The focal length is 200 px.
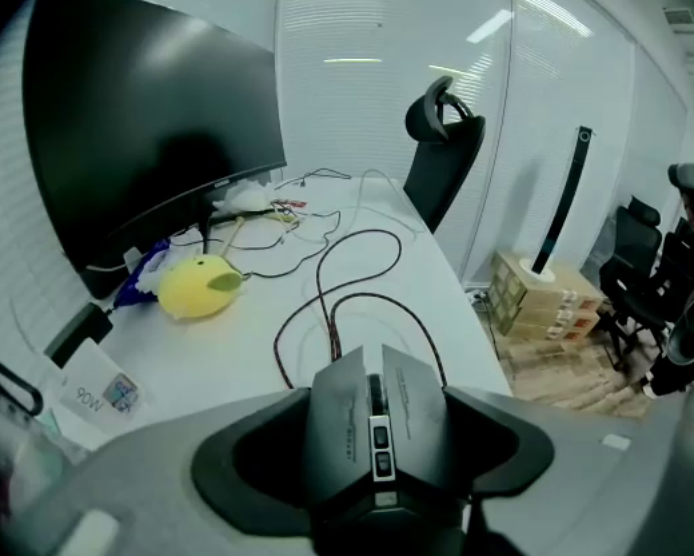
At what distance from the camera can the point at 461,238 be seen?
1165mm

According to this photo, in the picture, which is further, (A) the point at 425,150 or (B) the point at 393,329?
(A) the point at 425,150

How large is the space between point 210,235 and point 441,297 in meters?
0.493

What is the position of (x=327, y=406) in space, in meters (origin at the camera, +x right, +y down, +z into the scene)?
(-0.012, 0.066, 0.092)

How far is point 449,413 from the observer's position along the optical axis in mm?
77

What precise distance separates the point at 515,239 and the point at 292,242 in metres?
1.449

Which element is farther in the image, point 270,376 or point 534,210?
point 534,210

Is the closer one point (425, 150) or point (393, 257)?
point (393, 257)

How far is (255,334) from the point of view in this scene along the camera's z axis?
204 millimetres

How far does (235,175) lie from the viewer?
1.368ft

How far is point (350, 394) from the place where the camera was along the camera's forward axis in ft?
0.307

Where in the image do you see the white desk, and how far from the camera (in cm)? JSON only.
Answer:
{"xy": [239, 356], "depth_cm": 18.3}

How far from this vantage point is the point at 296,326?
0.211 metres

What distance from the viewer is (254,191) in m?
0.500

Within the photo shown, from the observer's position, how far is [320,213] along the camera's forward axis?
0.514m

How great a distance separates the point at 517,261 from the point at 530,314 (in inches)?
14.07

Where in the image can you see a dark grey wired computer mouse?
(379, 449)

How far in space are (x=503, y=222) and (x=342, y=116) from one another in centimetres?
113.9

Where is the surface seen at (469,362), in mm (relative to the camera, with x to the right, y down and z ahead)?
(114, 81, 158)
